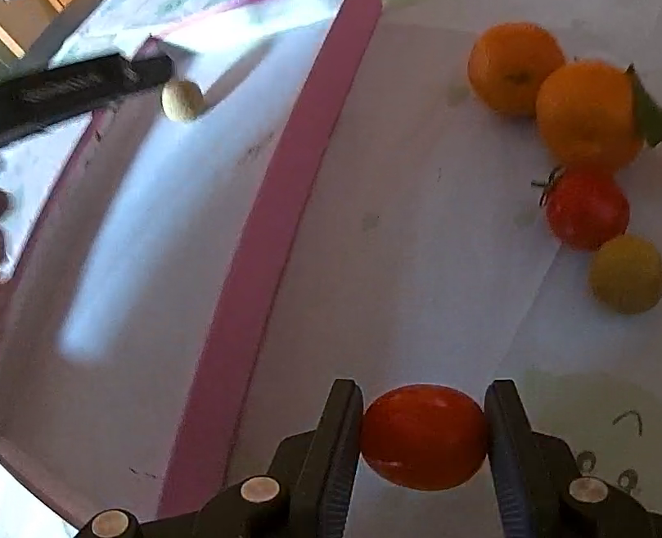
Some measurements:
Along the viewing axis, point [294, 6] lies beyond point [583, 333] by 13.8 cm.
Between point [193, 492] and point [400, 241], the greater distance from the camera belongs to point [400, 241].
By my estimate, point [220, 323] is 16.7 cm from the camera.
